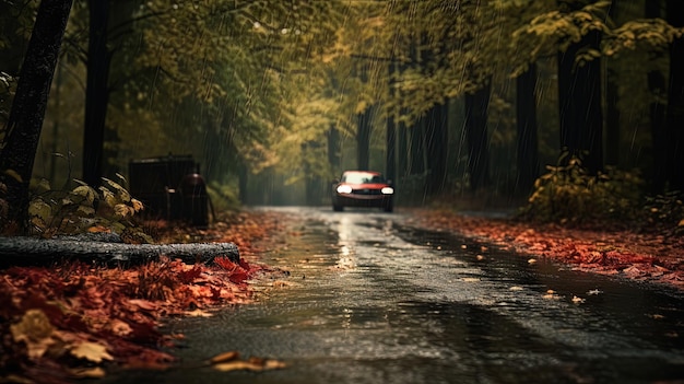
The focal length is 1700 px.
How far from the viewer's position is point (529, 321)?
14437 millimetres

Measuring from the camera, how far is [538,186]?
43.6 meters

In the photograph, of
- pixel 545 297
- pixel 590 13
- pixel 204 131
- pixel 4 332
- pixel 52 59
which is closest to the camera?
pixel 4 332

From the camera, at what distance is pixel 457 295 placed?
1767 cm

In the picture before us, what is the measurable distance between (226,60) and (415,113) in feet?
53.8

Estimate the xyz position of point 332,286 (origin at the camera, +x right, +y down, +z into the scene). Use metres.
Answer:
(-0.11, 1.06, 19.23)

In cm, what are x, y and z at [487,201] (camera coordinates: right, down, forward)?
(587, 40, 6831)

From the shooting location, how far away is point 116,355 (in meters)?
11.1

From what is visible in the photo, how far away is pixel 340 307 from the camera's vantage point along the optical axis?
1586cm

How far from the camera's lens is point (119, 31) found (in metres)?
51.2

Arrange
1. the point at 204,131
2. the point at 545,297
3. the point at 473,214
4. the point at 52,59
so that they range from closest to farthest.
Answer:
the point at 545,297
the point at 52,59
the point at 473,214
the point at 204,131

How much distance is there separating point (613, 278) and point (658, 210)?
55.3 ft

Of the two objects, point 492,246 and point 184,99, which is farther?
point 184,99

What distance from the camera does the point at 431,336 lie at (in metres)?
12.9

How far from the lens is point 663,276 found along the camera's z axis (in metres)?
21.2

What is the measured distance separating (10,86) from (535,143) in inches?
1811

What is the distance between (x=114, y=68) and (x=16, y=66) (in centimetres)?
293

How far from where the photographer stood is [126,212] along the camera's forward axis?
2219 centimetres

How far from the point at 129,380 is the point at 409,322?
4.65 m

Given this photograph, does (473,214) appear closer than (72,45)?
No

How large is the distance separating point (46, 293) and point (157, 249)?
21.0ft

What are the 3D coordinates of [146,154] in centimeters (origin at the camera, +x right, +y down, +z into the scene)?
(-873, -166, 7594)
